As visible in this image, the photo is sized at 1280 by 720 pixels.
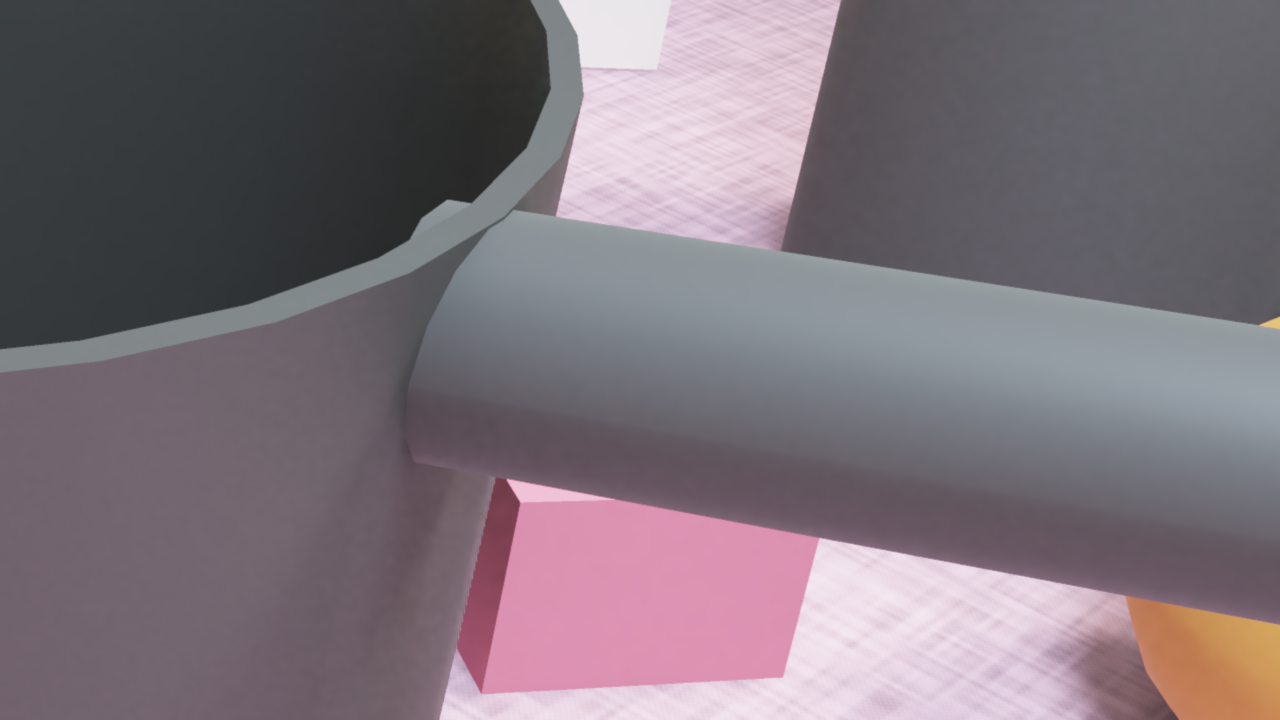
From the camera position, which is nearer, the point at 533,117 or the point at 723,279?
the point at 723,279

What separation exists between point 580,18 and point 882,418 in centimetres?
31.4

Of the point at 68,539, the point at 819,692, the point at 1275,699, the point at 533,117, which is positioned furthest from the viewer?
the point at 819,692

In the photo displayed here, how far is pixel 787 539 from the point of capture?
0.344m

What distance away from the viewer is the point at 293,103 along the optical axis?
32.0cm

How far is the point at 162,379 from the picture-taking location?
0.656ft

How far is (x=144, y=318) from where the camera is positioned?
1.127 ft

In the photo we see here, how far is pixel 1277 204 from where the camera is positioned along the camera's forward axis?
1.334ft

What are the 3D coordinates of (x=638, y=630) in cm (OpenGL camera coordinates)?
(0.0, -3.2, -34.2)

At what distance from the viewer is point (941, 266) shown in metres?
0.417

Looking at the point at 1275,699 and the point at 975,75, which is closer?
the point at 1275,699

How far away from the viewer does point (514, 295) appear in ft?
0.729

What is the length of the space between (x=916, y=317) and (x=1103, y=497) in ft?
0.065

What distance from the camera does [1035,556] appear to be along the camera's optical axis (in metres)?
0.212

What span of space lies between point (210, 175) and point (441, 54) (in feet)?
0.152

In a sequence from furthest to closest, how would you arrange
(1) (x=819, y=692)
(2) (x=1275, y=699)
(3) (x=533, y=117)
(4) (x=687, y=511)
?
(1) (x=819, y=692) > (2) (x=1275, y=699) > (3) (x=533, y=117) > (4) (x=687, y=511)

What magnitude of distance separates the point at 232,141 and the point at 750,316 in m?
0.126

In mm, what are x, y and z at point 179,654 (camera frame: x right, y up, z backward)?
(-35, -22, -215)

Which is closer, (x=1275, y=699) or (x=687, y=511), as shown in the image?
(x=687, y=511)

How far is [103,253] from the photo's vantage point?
1.126ft

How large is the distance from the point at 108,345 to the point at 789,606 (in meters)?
0.165

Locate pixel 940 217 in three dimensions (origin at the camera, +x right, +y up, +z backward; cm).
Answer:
(4.4, 2.1, -41.5)

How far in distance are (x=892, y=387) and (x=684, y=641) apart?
13.9cm
